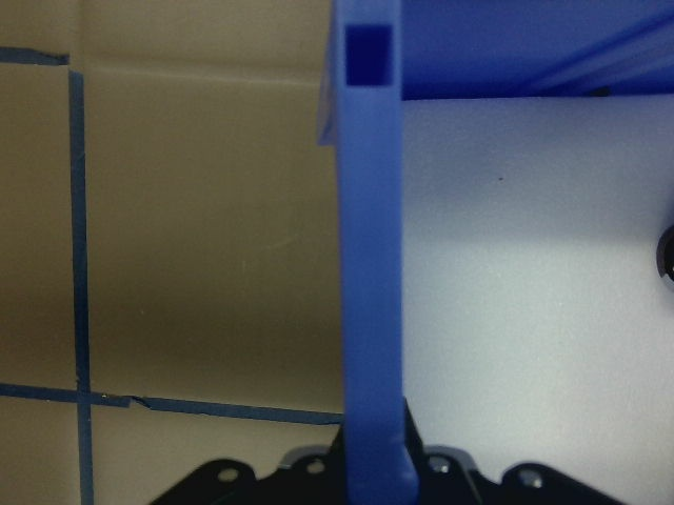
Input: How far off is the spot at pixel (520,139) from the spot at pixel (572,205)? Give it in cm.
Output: About 5.1 cm.
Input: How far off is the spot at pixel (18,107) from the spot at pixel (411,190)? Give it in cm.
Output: About 27.1 cm.
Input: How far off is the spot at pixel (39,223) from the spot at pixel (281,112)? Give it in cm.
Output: About 18.9 cm.
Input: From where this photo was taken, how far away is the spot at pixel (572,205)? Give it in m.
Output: About 0.296 m.
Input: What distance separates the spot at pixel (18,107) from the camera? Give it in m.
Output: About 0.329 m.
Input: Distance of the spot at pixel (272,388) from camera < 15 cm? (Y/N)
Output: N.
